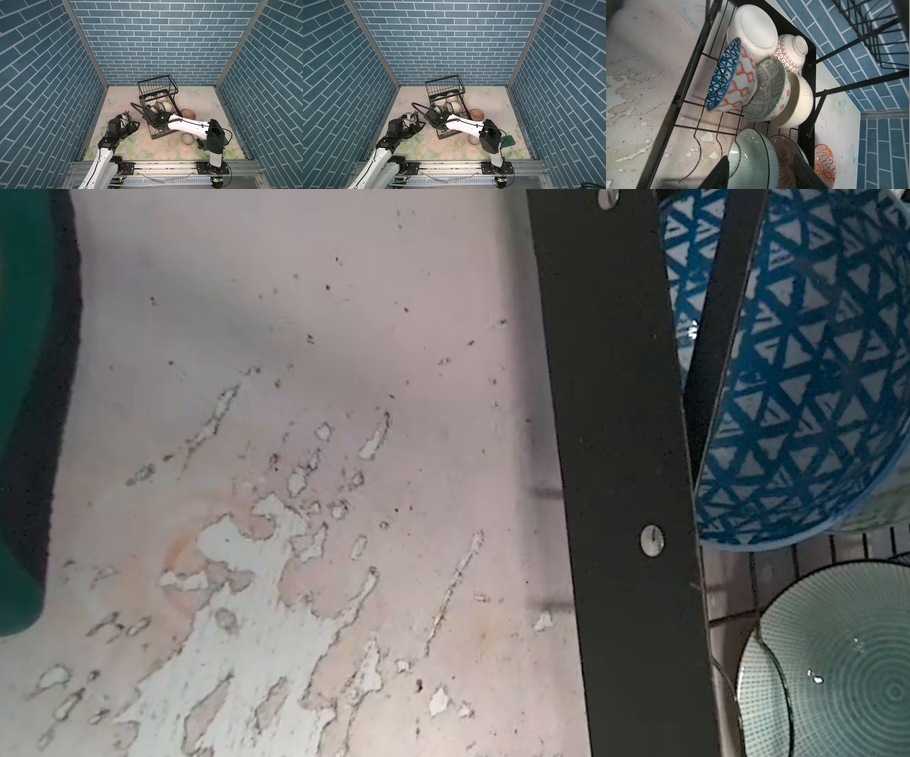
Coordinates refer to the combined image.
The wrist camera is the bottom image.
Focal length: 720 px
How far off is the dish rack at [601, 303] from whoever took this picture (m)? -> 0.212
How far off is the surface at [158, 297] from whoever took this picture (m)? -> 0.197
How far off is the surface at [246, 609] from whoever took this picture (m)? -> 0.195
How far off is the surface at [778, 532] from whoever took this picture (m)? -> 0.209
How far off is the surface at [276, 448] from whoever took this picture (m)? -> 0.206
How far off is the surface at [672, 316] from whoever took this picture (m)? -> 0.191
